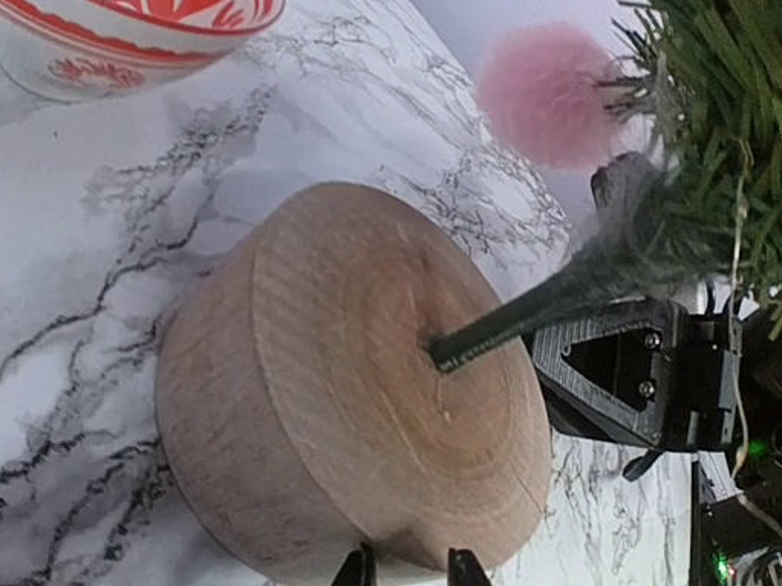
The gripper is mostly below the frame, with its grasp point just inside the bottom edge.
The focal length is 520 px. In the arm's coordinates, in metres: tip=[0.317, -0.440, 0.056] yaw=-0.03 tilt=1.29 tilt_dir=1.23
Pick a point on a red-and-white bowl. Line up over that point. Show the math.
Red-and-white bowl: pixel (89, 11)
Where the gripper would land: (410, 572)
Gap right in the image ≈ -0.107 m
Gap up in the image ≈ 0.081 m
Image right, in the arm's axes = (cos(yaw), sin(yaw)) = (cos(-0.03), sin(-0.03)) = (1.000, -0.030)
Image up, in the arm's axes = (-sin(yaw), cos(yaw)) = (0.030, 1.000)
Move = gap right × image right + gap up × image up = -0.107 × (1.000, -0.030) + 0.081 × (0.030, 1.000) = (-0.105, 0.084) m
Goal = tip + move = (0.317, -0.440) + (-0.105, 0.084) = (0.212, -0.356) m
Distance to move = √((-0.105)² + 0.084²) = 0.134 m
Lined up to begin with (within 0.02 m)? 0.134 ≥ 0.02, so no
